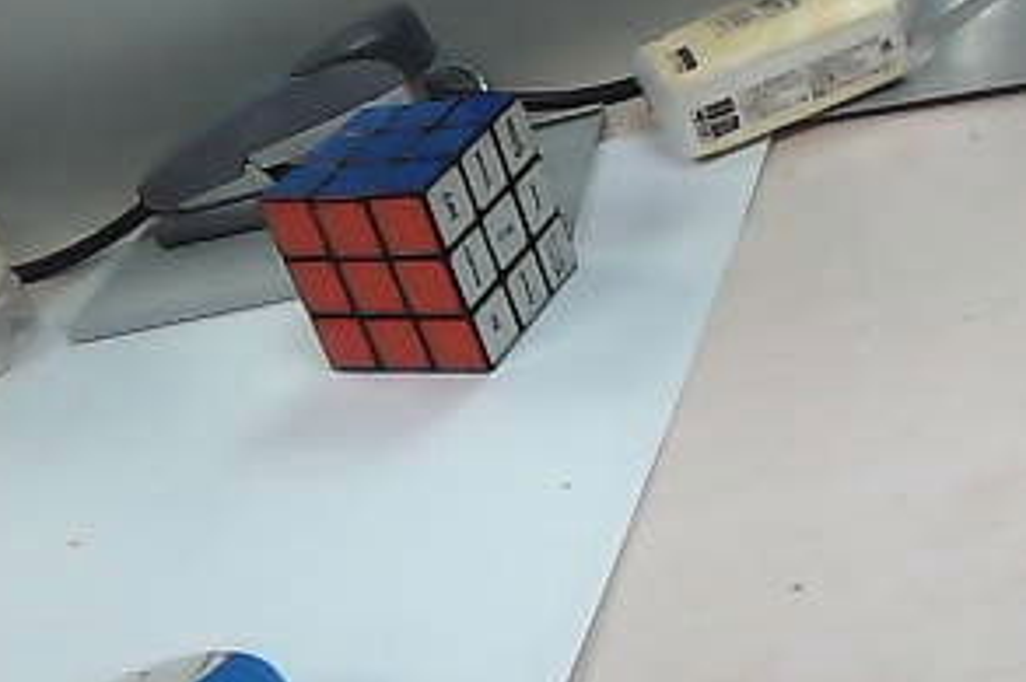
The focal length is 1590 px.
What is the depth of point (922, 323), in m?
0.39
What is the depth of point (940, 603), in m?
0.31
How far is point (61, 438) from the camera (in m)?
0.49
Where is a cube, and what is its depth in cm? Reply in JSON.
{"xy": [418, 229], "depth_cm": 41.8}
